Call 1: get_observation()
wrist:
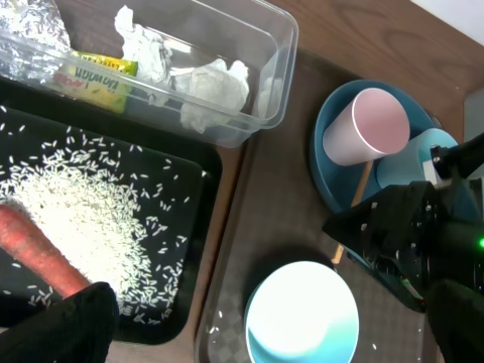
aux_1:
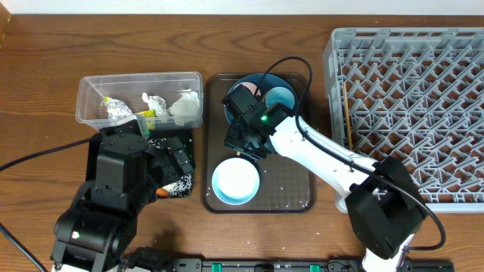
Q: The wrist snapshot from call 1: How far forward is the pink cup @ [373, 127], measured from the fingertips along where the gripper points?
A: Approx. 0.271 m.
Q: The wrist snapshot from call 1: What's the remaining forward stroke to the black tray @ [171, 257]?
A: About 0.188 m along the axis.
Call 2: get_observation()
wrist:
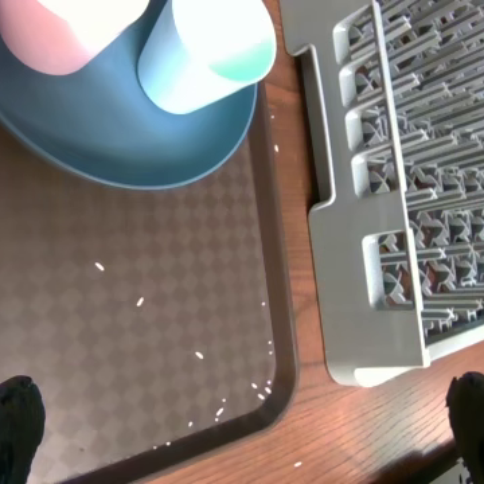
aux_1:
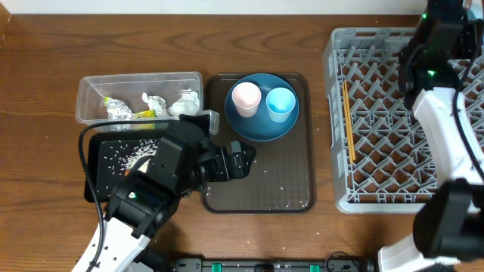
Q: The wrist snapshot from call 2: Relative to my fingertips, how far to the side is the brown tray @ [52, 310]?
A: My estimate is 0.118 m to the left.
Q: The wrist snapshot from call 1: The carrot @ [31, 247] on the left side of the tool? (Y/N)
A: Y.
